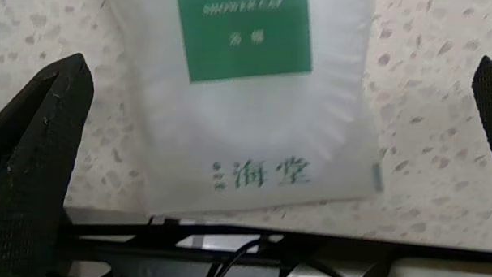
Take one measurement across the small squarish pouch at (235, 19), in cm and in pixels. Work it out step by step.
Real size ~ 5.9 cm
Endpoints: (120, 30), (373, 6)
Apparent size = sqrt((373 - 120)**2 + (30 - 6)**2) = 254 px
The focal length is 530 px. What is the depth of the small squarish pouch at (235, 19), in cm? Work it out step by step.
Depth = focal length * real size / apparent size = 530 * 5.9 / 254 = 12.3 cm
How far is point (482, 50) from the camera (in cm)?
13.9
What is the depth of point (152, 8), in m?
0.12
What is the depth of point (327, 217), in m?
0.17
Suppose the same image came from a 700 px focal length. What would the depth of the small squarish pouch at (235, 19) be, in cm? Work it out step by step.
Depth = focal length * real size / apparent size = 700 * 5.9 / 254 = 16.3 cm
